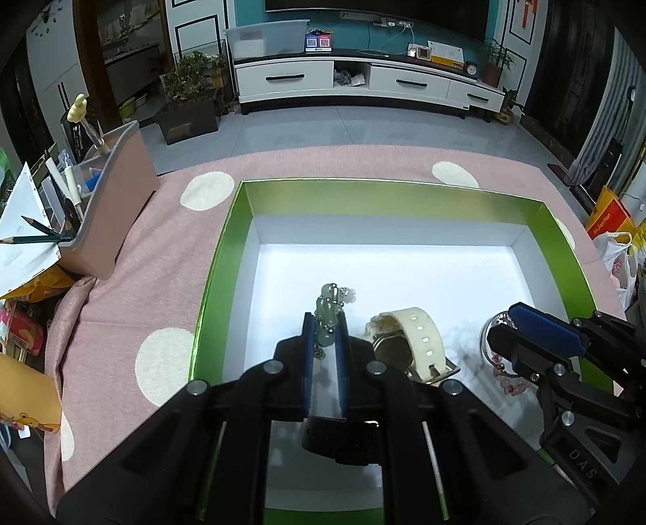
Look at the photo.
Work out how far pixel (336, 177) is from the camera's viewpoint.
Approximately 28.3 cm

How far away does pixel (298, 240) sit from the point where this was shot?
Approximately 21.5 cm

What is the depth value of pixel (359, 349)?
Approximately 9.1 cm

